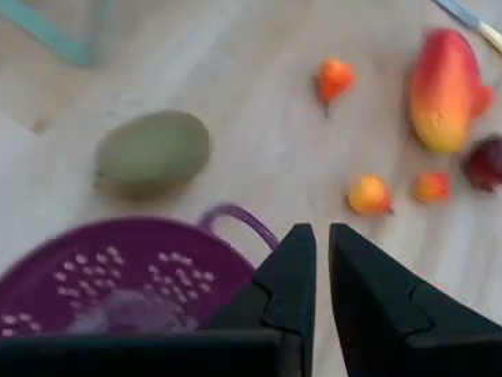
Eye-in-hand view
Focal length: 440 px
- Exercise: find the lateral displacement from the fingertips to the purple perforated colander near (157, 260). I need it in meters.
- 0.079 m left
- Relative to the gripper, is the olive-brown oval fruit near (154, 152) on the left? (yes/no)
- Yes
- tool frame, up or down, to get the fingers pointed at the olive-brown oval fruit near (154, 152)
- Down
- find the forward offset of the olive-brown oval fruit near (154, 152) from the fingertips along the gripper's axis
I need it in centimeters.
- 14.9 cm
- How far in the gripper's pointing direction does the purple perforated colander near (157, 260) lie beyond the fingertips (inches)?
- 4.7 in
